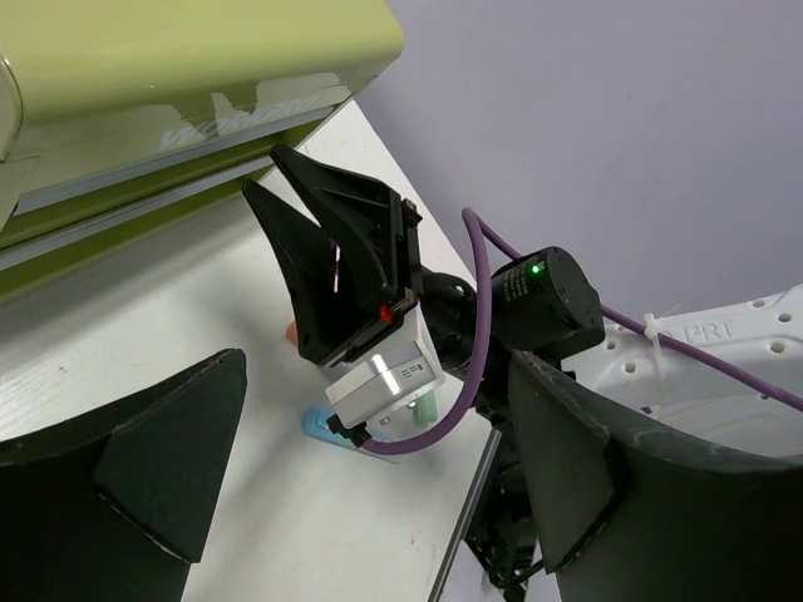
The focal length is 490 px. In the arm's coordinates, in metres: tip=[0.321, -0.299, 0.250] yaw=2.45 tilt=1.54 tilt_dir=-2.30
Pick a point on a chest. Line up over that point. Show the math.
Chest: at (190, 75)
Spot straight below the gripper: (87, 502)
Gap right in the image ~ -0.073 m, after correcting for the viewing angle (in raw pixels, the point is right of the landing spot)
Gap up in the image ~ 0.104 m
Image right, in the arm's axes = (cos(yaw), sin(yaw)) = (cos(2.45), sin(2.45)) = (-0.770, 0.638)
Image up, in the arm's axes = (-sin(yaw), cos(yaw)) = (-0.638, -0.770)
Move = gap right * image right + gap up * image up = -0.073 * (-0.770, 0.638) + 0.104 * (-0.638, -0.770) = (-0.010, -0.127) m
New position = tip + move = (0.321, -0.299) + (-0.010, -0.127) = (0.311, -0.426) m
Distance to move = sqrt((-0.010)**2 + (-0.127)**2) = 0.127 m
Lined up before moving (within 0.02 m)? 0.127 >= 0.02, so no
